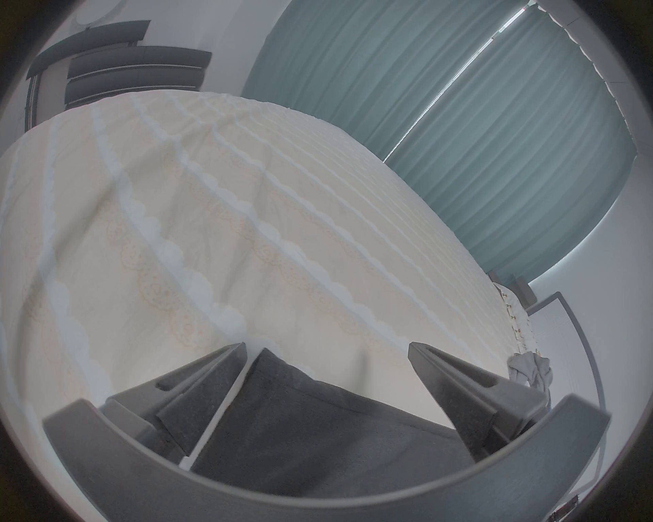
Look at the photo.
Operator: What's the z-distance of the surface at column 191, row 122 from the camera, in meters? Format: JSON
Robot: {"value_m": 0.183}
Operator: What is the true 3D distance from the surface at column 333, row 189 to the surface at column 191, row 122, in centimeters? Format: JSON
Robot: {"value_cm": 25.4}
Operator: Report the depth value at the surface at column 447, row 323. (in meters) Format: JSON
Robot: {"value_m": 0.235}
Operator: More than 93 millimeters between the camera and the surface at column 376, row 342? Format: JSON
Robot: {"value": true}
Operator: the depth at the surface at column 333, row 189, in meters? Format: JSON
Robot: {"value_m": 0.278}
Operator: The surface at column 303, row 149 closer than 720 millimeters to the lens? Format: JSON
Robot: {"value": true}
